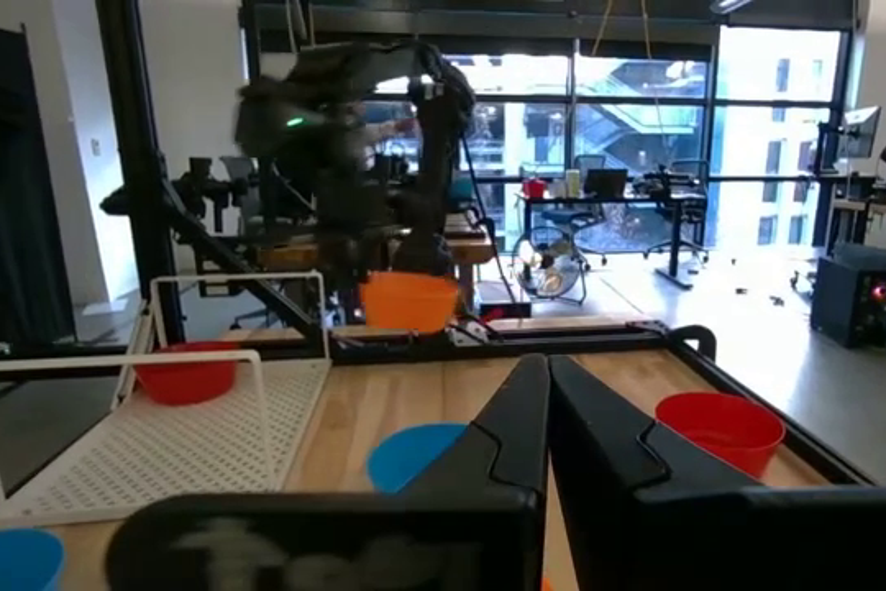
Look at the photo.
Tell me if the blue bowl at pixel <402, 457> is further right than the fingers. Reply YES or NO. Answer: NO
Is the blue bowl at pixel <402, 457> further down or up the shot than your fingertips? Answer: down
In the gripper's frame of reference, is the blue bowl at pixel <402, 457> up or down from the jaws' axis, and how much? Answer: 251 millimetres down
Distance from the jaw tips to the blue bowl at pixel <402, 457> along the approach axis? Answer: 300 millimetres
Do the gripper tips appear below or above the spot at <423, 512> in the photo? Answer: above
